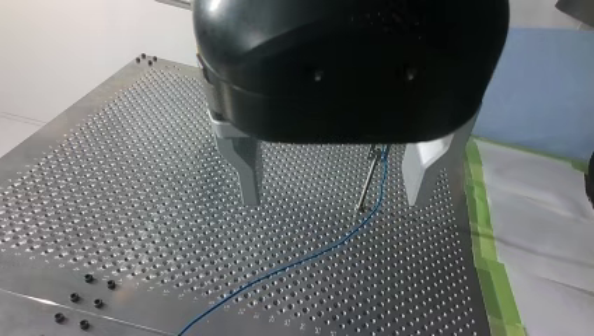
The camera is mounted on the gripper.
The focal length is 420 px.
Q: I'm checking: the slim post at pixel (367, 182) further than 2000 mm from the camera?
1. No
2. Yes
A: 1. No
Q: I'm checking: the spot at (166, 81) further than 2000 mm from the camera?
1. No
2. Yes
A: 1. No
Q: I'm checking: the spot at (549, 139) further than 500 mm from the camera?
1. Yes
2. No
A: 1. Yes
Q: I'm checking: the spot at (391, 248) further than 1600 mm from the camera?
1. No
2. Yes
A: 1. No
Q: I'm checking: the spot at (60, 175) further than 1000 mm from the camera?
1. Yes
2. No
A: 2. No
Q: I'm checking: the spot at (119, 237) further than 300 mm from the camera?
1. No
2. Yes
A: 2. Yes
